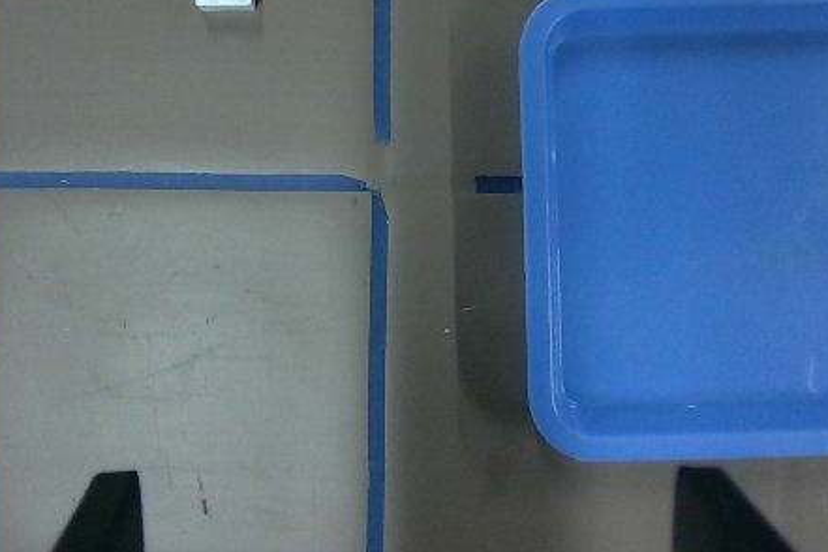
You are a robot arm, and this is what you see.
How big is the sideways gap from the hand to the blue tray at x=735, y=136, and which way (mm)? A rough figure will do. Reply in plain English.
=> About 215 mm to the right.
Along the line the hand is pointing, how far ahead of the fingertips does the blue tray lie (mm)? A rough figure will do. Reply in plain English.
=> Approximately 352 mm.
